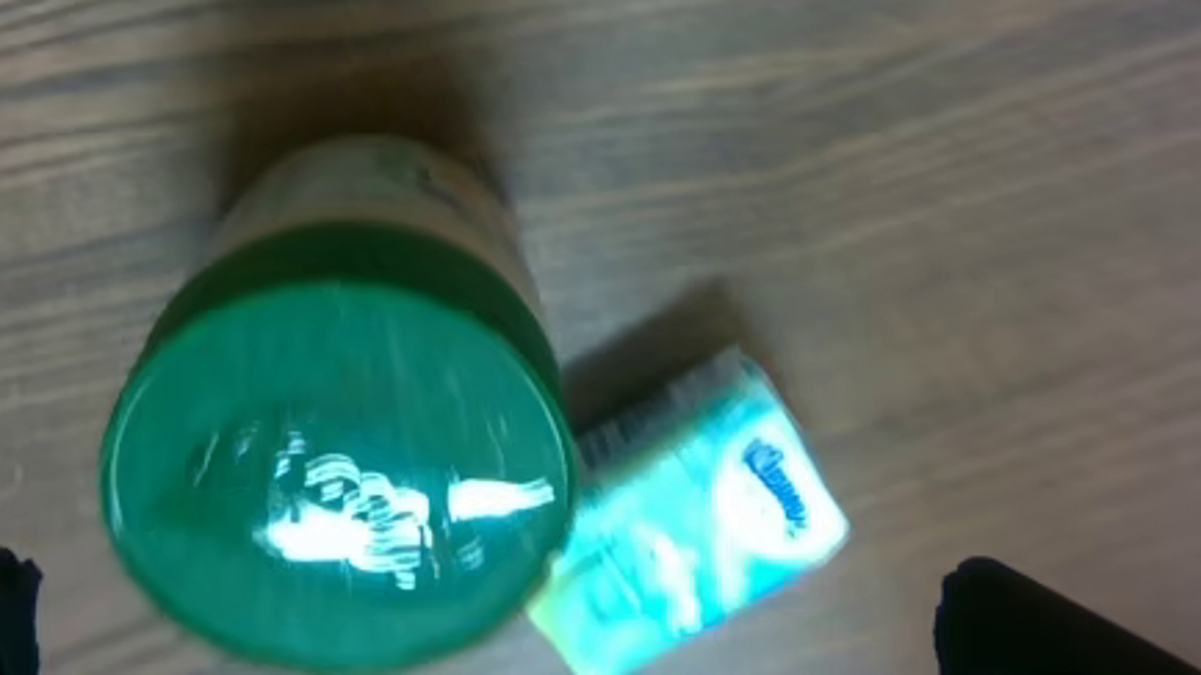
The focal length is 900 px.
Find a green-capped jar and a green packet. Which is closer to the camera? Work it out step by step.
Green-capped jar: at (336, 460), depth ≈ 11.9 cm
Green packet: at (712, 521), depth ≈ 19.9 cm
Comparison: 11.9 < 19.9
Closer to the camera: green-capped jar
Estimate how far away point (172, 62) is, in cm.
18.1
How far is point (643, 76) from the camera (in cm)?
19.1
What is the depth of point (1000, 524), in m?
0.244
